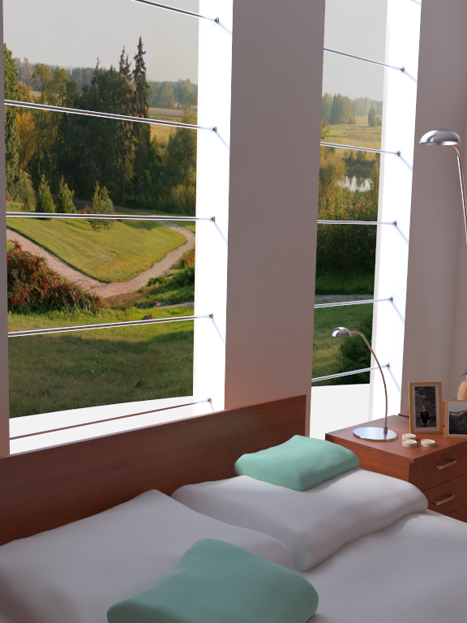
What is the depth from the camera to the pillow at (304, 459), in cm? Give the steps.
Edges: (234, 467), (358, 460)
True span parallel to the image plane ≈ 40.6 cm
Span in the image = √((358 − 234)² + (467 − 460)²) = 124 px
Focal length ≈ 720 px
Depth = focal length × true span ÷ span in the image = 720 × 40.6 ÷ 124 = 235.7 cm
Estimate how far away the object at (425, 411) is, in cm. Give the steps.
Edges: (424, 382), (426, 432)
True span parallel to the image plane ≈ 18.9 cm
Span in the image = √((426 − 424)² + (432 − 382)²) = 50 px
Depth = focal length × true span ÷ span in the image = 720 × 18.9 ÷ 50 = 272.2 cm
